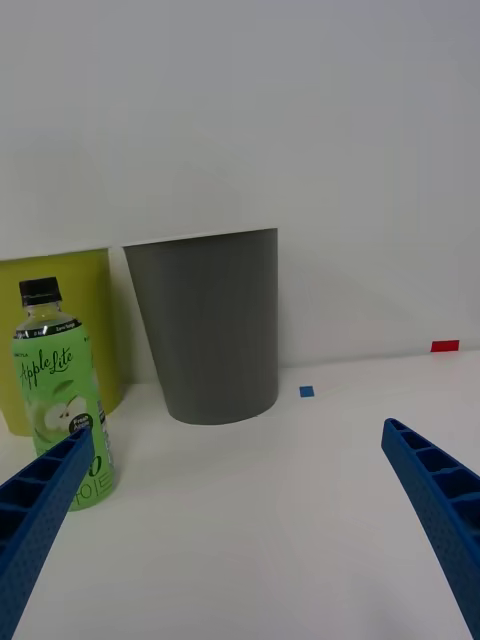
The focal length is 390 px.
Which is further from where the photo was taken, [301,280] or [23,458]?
[301,280]

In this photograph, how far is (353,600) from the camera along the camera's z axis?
0.783ft

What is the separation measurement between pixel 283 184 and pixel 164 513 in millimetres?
468

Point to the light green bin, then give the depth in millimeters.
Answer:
(105,330), 540 millimeters

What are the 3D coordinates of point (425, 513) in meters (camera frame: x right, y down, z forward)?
(0.055, 0.057, 0.114)

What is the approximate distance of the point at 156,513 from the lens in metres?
0.34

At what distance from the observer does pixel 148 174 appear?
0.59 metres

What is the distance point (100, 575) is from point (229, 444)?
7.42 inches

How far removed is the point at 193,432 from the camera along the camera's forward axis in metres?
0.47

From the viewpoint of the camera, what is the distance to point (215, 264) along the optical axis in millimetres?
427

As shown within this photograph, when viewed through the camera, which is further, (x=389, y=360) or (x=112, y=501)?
(x=389, y=360)

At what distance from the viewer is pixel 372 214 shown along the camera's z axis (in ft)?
1.97

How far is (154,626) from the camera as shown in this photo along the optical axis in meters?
0.24

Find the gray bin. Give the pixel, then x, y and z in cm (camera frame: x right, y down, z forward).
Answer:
(210, 325), at (-3.2, 0.5, 44.9)

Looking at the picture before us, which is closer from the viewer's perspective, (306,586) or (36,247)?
(306,586)

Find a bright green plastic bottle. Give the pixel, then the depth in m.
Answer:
(60, 400), 0.327 m

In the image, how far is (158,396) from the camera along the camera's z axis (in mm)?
599

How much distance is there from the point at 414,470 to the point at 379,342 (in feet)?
1.84

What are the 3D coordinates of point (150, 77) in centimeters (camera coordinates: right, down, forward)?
(-12.5, -34.7, 55.3)

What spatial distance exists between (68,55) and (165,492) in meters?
0.59
